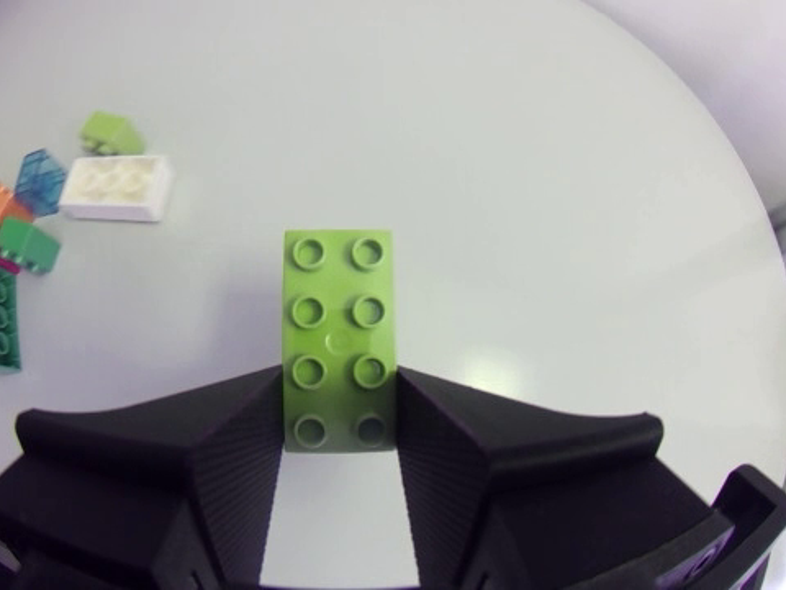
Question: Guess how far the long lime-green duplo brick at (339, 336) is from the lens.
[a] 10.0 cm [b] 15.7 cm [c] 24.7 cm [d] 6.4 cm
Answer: a

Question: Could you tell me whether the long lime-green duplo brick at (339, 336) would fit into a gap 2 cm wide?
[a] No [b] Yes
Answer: a

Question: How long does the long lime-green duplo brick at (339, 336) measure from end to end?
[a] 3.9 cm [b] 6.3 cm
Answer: b

